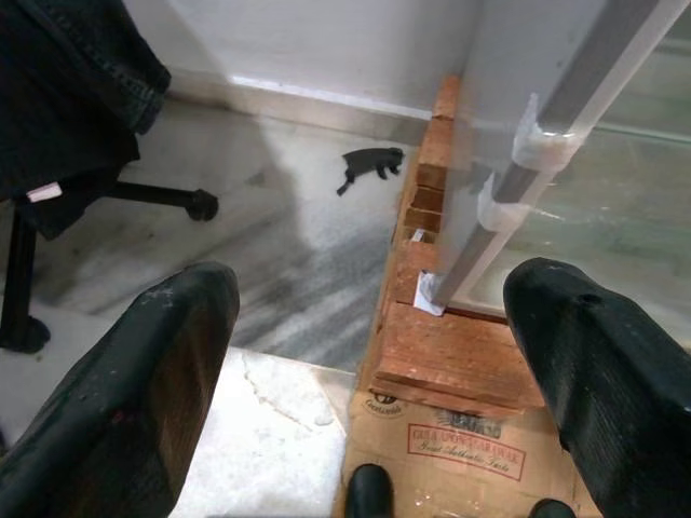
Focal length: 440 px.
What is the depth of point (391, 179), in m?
0.856
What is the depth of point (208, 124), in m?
0.901
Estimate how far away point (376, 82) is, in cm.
80.2
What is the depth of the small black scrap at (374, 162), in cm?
89.4
